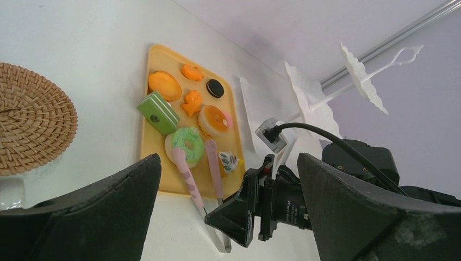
Along the gripper's forward direction, how far do the fingertips have left to the green donut seen at column 185, row 135? In cm, please. No need to be exact. Don't use digits.
sixteen centimetres
Is the yellow tray seen at column 165, row 60 found on the right side of the jaws from the camera's view? Write 1 for yes and 0 for no.
0
Give the along-axis distance from the fingertip plane to the woven coaster seen at column 37, row 110. In cm, please. No need to be exact. Don't use digits.
six centimetres
For alignment with the green donut seen at column 185, row 135, is a left correction of the hand required? Write 1 for yes and 0 for no.
1
How far to the side of the end effector does the woven coaster seen at column 37, row 110 lie? In cm, please. No need to be exact. Don't use digits.
left: sixteen centimetres
